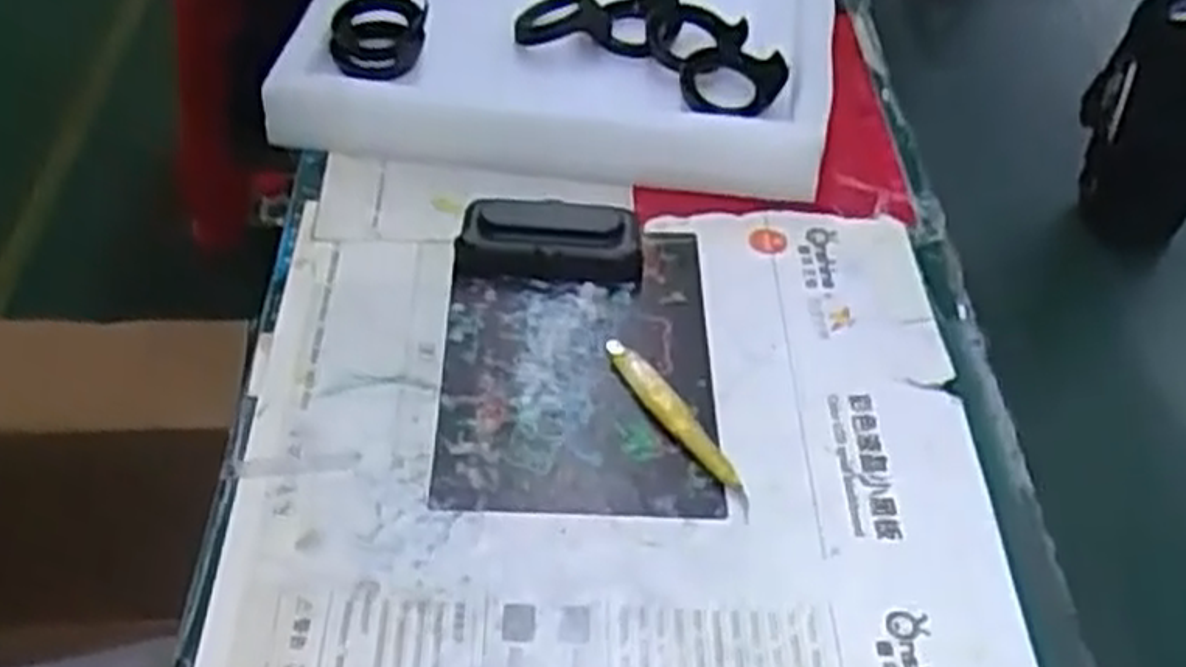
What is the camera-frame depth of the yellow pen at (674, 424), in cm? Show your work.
Edge pixels: (606, 341), (742, 490)
True span across the line of sight ≈ 10.4 cm
Apparent span = √((742 - 606)² + (490 - 341)²) = 202 px
Focal length ≈ 1160 px
Distance from the camera = focal length · true span / apparent span = 1160 · 10.4 / 202 = 59.7 cm
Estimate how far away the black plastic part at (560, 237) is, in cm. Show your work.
Edge pixels: (455, 238), (642, 250)
True span across the line of sight ≈ 10.8 cm
Apparent span = √((642 - 455)² + (250 - 238)²) = 187 px
Distance from the camera = focal length · true span / apparent span = 1160 · 10.8 / 187 = 67.0 cm
